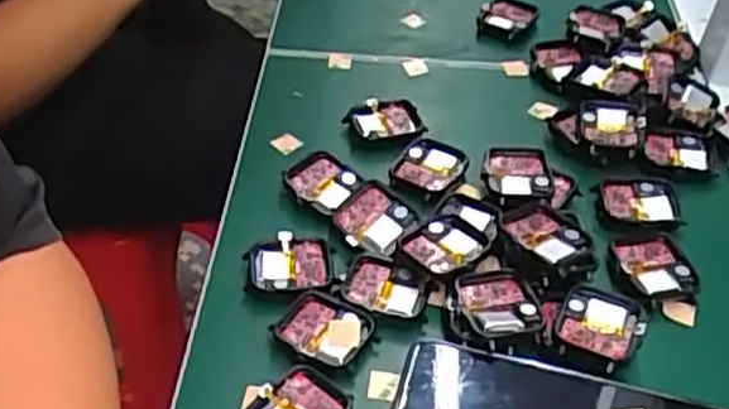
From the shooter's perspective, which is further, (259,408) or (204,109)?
(204,109)

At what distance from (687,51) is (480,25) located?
141mm

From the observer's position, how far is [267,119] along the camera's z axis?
1.744 feet

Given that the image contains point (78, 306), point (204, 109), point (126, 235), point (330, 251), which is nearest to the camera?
point (78, 306)

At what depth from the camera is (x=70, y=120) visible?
2.551 ft

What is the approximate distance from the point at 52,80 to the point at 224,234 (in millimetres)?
398

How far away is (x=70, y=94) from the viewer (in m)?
0.76

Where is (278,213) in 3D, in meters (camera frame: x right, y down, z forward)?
(-0.048, 0.005, 0.461)

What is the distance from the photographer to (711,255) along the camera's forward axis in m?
0.46

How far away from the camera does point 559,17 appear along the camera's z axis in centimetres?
61.5

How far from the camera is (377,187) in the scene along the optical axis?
458mm

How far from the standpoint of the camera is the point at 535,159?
1.583ft

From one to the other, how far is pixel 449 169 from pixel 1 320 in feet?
0.88

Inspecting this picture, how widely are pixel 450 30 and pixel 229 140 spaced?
0.20 meters

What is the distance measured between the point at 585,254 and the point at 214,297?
7.53 inches

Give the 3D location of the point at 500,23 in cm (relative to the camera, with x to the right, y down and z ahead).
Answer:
(9.7, -13.0, 60.5)

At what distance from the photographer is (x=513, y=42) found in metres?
0.59

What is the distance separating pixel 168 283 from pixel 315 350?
613mm

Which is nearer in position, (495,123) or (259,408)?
(259,408)

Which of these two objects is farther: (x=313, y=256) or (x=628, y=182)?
(x=628, y=182)

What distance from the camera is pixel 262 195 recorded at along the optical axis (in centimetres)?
47.2

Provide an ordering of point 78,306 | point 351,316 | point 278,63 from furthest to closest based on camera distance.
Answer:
point 278,63
point 351,316
point 78,306

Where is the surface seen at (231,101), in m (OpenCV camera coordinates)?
(-0.108, -0.084, 0.671)
